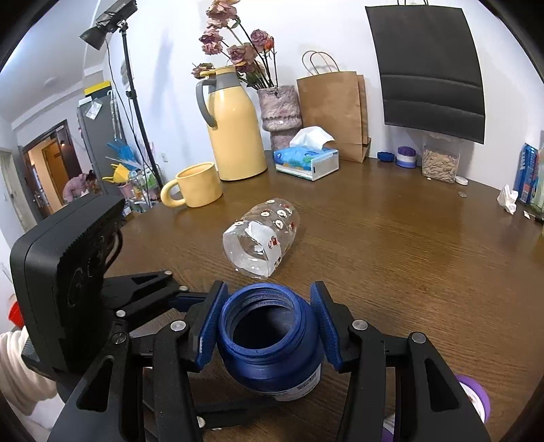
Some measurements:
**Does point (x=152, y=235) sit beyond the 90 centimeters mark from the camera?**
nope

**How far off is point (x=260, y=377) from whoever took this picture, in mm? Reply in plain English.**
The distance between the lens and point (x=260, y=377) is 80 millimeters.

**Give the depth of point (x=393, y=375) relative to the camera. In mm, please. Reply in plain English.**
From where the picture was taken, point (x=393, y=375) is about 119 millimeters away.

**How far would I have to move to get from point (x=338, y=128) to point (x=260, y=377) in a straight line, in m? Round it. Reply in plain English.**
Measured point to point, point (x=338, y=128) and point (x=260, y=377) are 0.59 meters apart.

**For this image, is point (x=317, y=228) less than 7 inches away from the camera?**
nope

